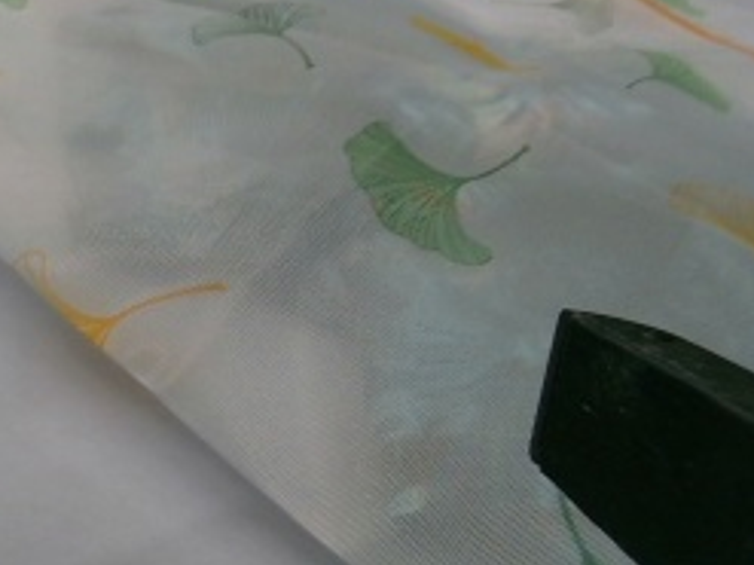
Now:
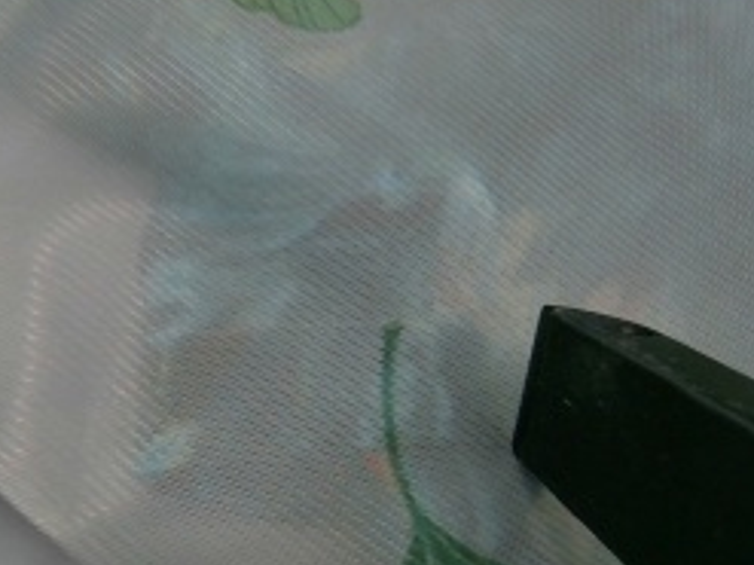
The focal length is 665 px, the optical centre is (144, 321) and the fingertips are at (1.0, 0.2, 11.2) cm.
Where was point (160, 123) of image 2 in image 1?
[373, 313]
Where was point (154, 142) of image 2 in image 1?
[371, 323]
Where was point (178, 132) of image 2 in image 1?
[385, 318]
